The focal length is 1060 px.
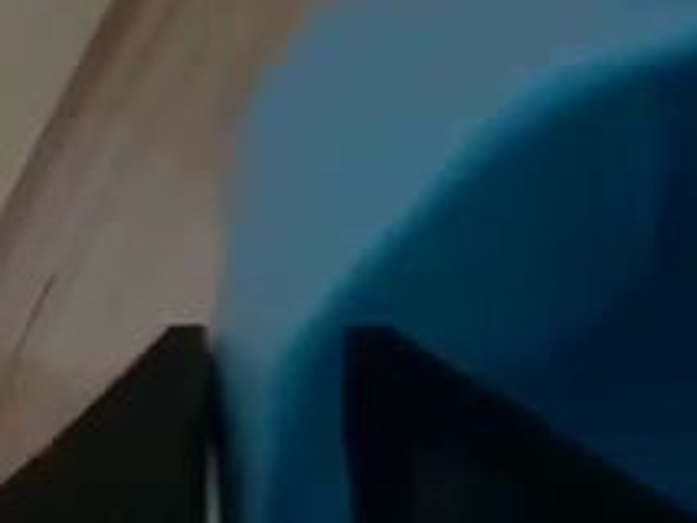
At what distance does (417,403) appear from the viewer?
0.288 feet

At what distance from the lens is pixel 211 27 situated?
16.8 cm

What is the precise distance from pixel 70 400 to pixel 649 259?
0.328 ft

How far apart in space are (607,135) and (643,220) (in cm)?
1.5

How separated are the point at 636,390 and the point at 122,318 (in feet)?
0.277

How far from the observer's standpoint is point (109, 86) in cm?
16.8

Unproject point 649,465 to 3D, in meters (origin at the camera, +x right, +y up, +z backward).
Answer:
(0.037, -0.025, -0.142)

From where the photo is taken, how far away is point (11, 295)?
0.178 m

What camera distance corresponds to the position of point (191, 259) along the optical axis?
0.597 ft

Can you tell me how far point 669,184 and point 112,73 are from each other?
0.085 meters

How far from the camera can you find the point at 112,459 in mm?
73

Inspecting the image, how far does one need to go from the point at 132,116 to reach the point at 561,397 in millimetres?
79

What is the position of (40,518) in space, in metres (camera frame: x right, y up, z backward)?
(-0.019, -0.016, -0.064)

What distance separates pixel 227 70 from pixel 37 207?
3.9 cm

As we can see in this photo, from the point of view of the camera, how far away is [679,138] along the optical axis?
0.148 m

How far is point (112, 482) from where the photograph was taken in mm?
70

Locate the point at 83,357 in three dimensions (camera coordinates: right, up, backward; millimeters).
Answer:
(-47, -17, -185)

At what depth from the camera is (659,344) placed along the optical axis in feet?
0.501
